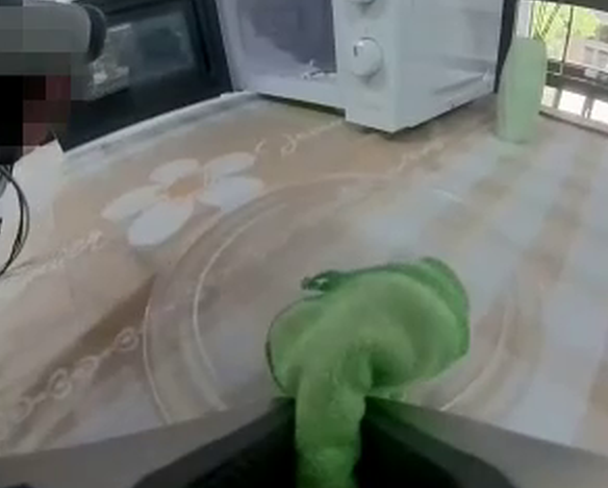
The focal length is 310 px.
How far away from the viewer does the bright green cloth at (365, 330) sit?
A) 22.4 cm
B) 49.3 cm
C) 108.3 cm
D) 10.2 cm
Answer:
D
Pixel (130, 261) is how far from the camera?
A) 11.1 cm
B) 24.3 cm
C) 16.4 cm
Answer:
B
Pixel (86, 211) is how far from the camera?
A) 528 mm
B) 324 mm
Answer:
B
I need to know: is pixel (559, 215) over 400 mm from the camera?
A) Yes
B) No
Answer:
B
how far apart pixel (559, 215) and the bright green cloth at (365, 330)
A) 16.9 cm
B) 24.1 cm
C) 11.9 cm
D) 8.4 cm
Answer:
B
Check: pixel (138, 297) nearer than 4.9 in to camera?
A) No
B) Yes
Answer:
A
